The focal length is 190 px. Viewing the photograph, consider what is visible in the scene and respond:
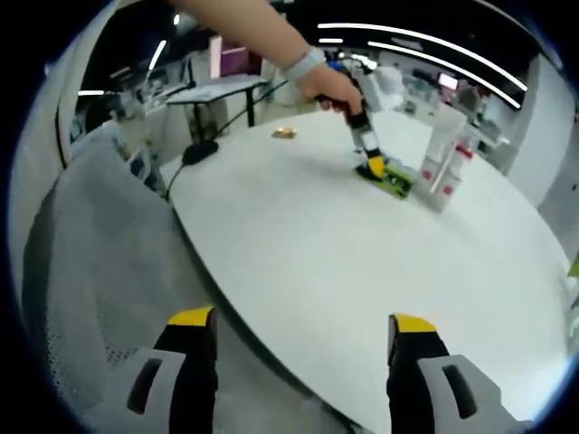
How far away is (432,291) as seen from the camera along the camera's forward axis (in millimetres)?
193

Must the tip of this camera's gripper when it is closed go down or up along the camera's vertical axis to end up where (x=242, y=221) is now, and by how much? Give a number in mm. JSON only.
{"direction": "up", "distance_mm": 63}

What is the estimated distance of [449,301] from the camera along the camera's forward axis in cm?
18.1

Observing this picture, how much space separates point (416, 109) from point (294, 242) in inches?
95.06

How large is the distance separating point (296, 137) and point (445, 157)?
352 millimetres

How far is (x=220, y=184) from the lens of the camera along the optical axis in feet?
1.042

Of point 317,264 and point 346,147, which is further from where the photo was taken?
point 346,147

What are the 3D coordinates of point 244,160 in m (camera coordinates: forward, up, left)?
(0.374, 0.138, 0.119)

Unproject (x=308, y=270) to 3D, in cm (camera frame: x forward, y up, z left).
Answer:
(21.4, -5.1, -0.9)

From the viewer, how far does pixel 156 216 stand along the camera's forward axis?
232 mm

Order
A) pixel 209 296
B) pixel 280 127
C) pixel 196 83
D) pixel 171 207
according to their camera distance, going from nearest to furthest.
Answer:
pixel 209 296 < pixel 171 207 < pixel 280 127 < pixel 196 83

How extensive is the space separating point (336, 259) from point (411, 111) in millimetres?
2411

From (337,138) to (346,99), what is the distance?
0.231m

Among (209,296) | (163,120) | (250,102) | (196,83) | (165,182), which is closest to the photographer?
(209,296)

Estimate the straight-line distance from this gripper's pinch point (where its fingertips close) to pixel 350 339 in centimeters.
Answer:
7.6

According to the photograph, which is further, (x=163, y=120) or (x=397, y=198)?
(x=163, y=120)

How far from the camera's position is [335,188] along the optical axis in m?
0.317

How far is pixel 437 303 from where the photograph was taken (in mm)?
182

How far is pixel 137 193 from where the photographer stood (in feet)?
0.683

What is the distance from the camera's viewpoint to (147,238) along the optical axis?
0.190 metres

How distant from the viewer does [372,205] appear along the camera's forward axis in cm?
29.2

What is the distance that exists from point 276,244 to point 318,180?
153mm

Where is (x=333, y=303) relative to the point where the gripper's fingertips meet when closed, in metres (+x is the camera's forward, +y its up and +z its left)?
(0.061, -0.026, -0.022)

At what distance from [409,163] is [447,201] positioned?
0.184 meters

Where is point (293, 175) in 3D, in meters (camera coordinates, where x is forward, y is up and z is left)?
(0.338, 0.091, 0.014)

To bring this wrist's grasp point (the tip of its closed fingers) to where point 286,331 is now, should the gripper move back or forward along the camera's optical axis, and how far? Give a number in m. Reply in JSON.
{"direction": "forward", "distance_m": 0.039}

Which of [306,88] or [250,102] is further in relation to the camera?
[250,102]
